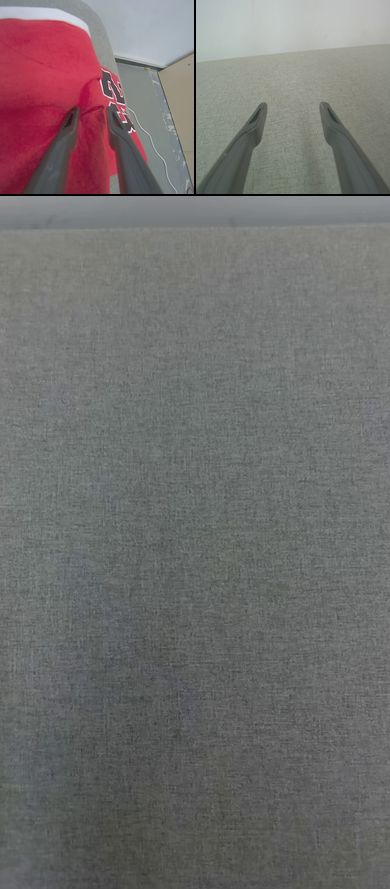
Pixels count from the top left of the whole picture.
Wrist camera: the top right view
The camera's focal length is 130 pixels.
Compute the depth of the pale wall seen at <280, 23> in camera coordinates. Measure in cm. 49.4 centimetres
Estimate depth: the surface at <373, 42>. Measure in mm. 608 millimetres
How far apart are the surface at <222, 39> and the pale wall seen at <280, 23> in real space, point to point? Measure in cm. 22.4 centimetres
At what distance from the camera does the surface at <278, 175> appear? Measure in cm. 12.7 centimetres
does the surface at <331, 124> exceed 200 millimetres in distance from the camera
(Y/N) N
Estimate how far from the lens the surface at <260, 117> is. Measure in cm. 8.9 centimetres
